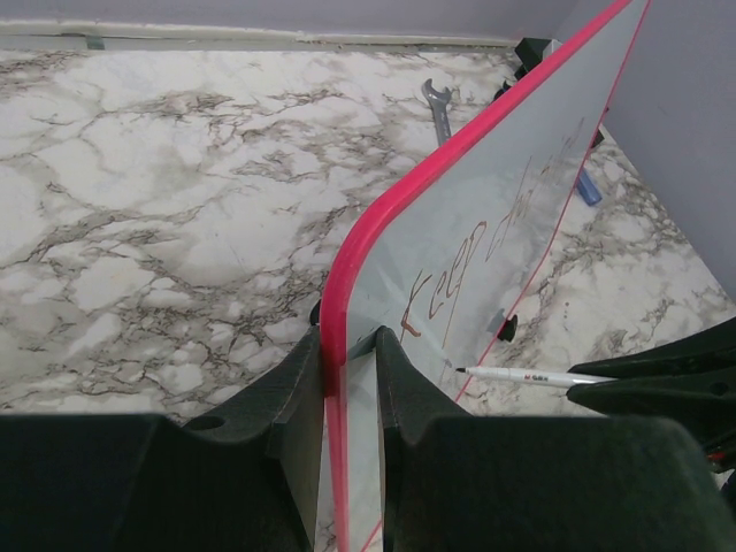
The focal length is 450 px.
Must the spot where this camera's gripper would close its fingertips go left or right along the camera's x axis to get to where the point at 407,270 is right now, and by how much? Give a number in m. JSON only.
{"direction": "right", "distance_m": 0.018}

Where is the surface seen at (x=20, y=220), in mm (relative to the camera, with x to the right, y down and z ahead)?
(-273, -48, 346)

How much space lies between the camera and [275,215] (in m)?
0.442

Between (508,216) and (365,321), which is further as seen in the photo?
(508,216)

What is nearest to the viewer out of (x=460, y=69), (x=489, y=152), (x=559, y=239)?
(x=489, y=152)

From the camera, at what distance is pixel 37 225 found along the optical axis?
0.349 meters

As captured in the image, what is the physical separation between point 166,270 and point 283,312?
103 mm

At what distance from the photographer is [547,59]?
7.81 inches

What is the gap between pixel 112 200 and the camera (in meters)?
0.382

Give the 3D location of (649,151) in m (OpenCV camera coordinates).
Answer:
(0.495, -0.233, 0.797)

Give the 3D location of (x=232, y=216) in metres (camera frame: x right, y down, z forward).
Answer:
(-0.130, -0.061, 0.422)

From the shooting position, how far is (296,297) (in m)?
0.412

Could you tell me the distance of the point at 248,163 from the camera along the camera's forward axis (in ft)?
1.498

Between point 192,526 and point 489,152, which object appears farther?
point 489,152

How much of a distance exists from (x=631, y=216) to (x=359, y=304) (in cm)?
74.2

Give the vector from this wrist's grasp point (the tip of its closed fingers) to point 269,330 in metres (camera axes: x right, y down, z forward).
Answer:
(-0.081, 0.023, 0.239)

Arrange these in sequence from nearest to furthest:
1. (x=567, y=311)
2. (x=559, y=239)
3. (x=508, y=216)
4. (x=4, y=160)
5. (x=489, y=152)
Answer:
(x=489, y=152)
(x=508, y=216)
(x=4, y=160)
(x=567, y=311)
(x=559, y=239)

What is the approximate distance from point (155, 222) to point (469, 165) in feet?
1.061

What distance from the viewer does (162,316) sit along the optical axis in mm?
357

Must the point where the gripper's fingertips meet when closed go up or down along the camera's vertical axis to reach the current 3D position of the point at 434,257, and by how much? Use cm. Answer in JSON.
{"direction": "up", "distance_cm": 2.8}

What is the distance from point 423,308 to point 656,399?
185mm

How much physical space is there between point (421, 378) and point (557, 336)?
482 millimetres

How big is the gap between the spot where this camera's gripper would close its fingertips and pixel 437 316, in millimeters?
70

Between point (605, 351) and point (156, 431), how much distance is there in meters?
0.609

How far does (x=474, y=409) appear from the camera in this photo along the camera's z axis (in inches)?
17.30

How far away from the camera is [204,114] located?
46.3cm
